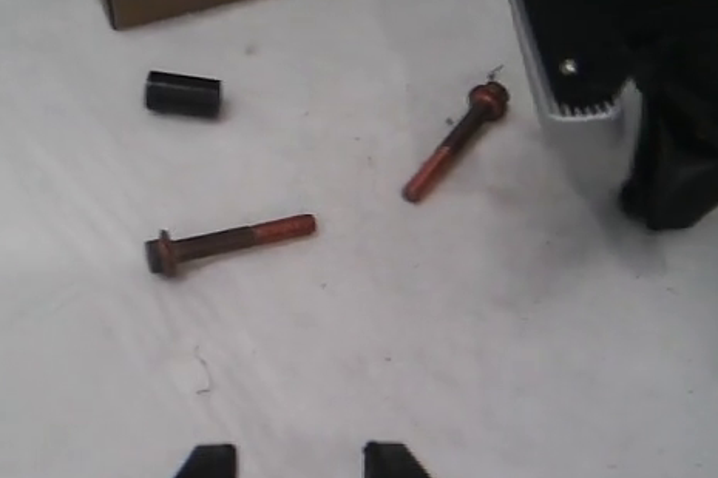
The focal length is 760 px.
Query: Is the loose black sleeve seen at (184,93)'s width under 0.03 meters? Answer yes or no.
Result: Yes
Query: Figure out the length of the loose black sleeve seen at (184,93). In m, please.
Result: 0.034
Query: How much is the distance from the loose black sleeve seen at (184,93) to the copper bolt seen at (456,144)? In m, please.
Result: 0.127
